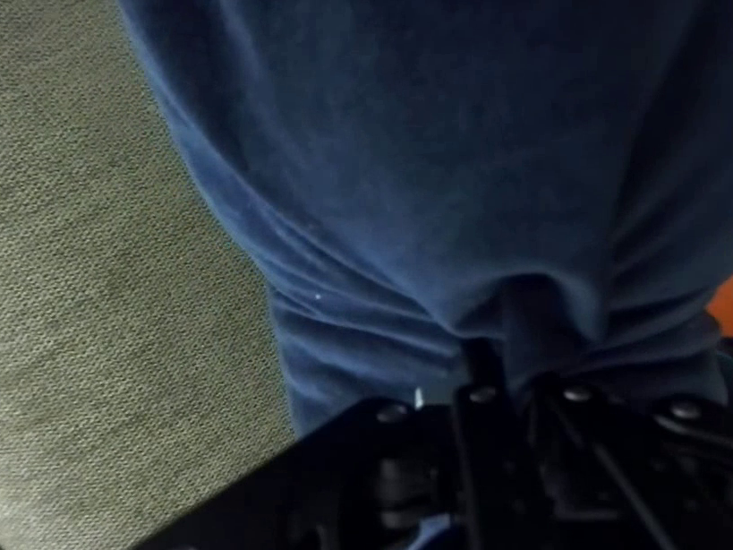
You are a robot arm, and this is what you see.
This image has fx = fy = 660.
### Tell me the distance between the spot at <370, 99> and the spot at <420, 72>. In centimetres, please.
They're about 1.1 centimetres apart.

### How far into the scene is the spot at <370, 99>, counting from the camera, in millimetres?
About 126 millimetres.

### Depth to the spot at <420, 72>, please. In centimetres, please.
The camera is 12.2 centimetres from the spot at <420, 72>.

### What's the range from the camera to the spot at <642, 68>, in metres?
It's 0.117 metres away.

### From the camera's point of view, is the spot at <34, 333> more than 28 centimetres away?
yes

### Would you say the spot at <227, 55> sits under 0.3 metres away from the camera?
yes

